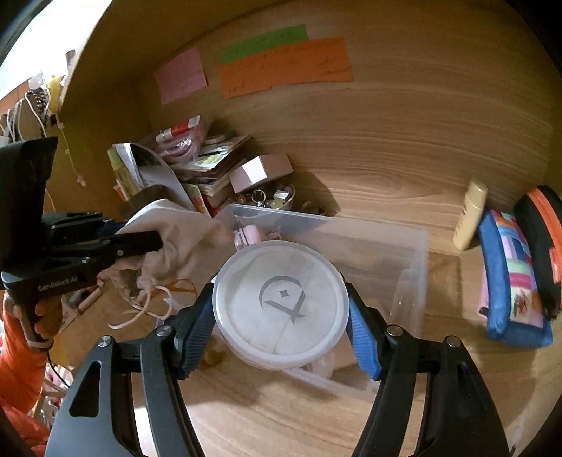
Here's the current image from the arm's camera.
**Depth-wise, the round white lidded container near (281, 306) or the point at (246, 126): which comes first?**
The round white lidded container near (281, 306)

**between the point at (312, 361) and the point at (320, 398) which is further from camera**
The point at (320, 398)

**Give me the depth of the point at (165, 217). Roughly is fine.**
Approximately 153 millimetres

**For this image, determine the depth of the point at (216, 391). Roughly is fine.**
Approximately 176 millimetres

